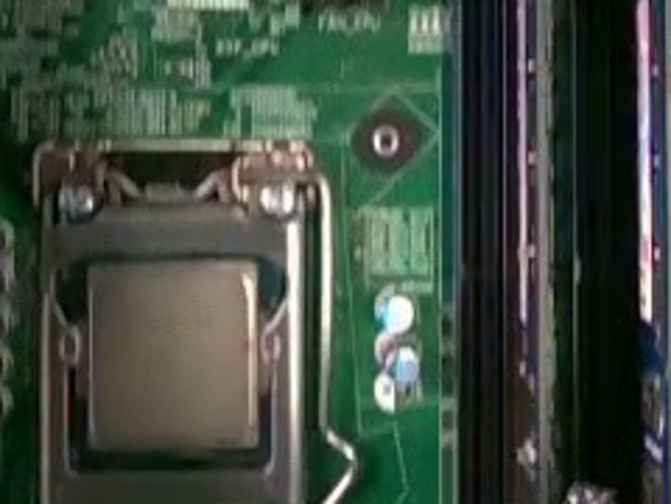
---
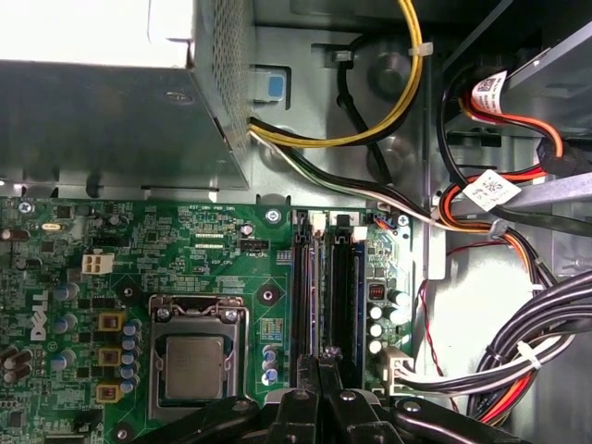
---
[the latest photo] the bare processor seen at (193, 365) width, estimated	30 millimeters
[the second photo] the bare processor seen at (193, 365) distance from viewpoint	191 millimeters
